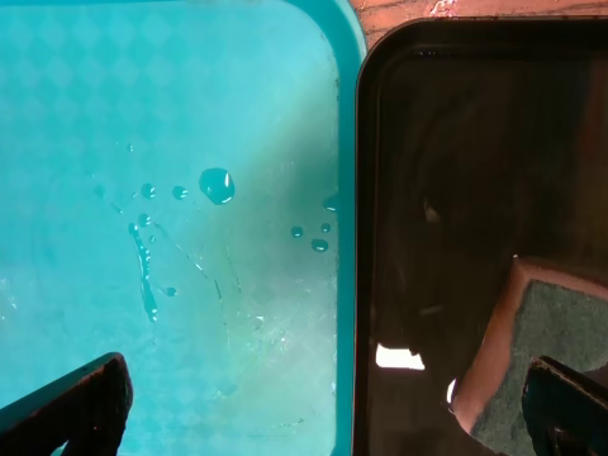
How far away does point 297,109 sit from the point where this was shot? 19.5 centimeters
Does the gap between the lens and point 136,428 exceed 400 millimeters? no
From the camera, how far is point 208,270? 22.8 centimeters
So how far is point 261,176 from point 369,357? 11.5 centimeters
